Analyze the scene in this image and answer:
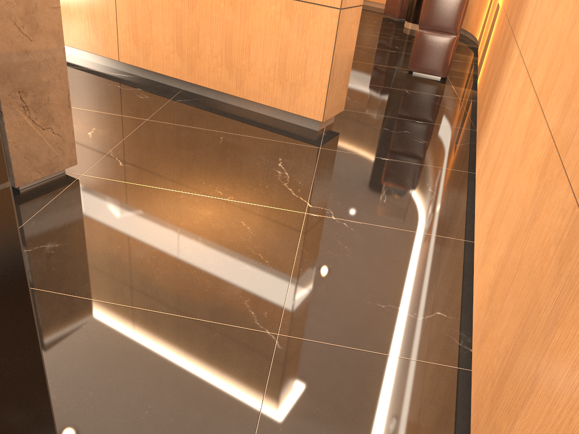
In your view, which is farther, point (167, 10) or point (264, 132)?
point (167, 10)

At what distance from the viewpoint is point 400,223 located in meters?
2.89

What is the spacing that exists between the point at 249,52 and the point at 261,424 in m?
3.08

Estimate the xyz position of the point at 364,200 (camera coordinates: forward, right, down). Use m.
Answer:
(3.08, 0.46, -0.10)

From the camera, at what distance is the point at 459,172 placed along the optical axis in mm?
3634

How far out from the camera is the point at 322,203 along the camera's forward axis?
299cm

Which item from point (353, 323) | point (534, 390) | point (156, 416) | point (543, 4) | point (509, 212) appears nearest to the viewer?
point (534, 390)

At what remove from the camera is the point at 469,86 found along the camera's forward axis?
19.3 ft

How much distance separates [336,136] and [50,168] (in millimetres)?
2110

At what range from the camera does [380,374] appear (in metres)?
1.89

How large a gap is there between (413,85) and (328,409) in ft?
15.2

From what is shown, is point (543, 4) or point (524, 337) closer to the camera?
point (524, 337)

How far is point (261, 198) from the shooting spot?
2958mm

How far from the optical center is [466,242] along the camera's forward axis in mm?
2797

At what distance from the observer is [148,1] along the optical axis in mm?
4264

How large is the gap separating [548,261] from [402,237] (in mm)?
1500

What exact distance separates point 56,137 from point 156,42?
1.99 m

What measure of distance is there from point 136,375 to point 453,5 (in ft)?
17.5

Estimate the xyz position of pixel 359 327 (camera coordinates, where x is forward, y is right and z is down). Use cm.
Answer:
(209, 29, 46)

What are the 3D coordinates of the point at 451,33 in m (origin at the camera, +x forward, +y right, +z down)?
(5.72, 1.85, -2.09)

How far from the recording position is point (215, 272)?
7.54ft

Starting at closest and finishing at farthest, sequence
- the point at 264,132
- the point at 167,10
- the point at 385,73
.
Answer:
the point at 264,132 < the point at 167,10 < the point at 385,73
